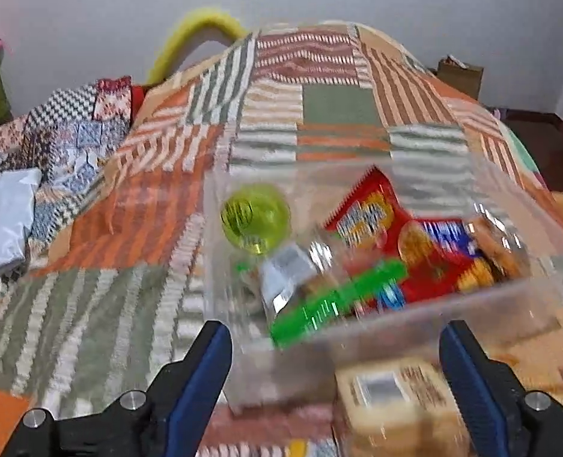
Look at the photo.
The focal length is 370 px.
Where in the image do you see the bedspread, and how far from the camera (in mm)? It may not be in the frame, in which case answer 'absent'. (337,103), 510 millimetres
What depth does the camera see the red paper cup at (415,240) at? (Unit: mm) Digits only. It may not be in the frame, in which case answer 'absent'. absent
